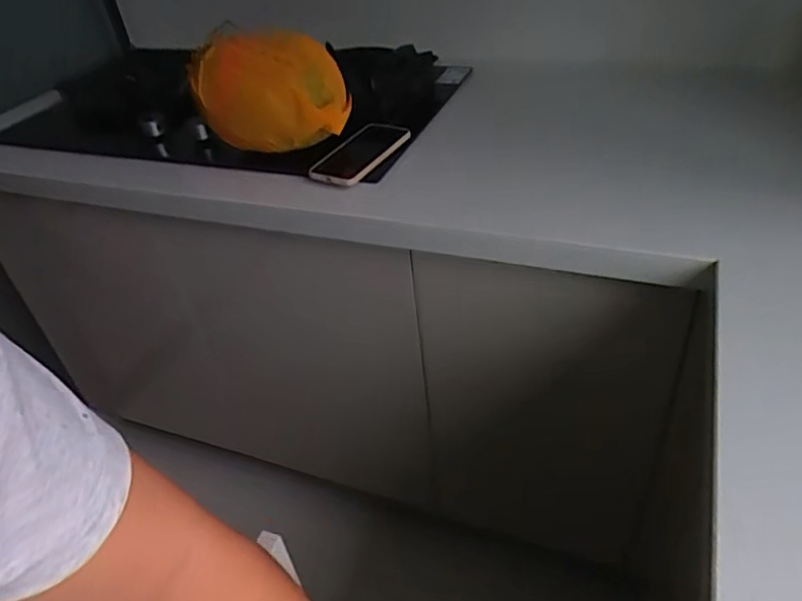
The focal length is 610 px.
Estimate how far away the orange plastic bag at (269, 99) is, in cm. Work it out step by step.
Endpoints: (191, 91), (348, 92)
Physical size: about 21.6 cm
Apparent size = sqrt((348 - 191)^2 + (92 - 91)^2) = 157 px
Depth = focal length * physical size / apparent size = 610 * 21.6 / 157 = 83.9 cm
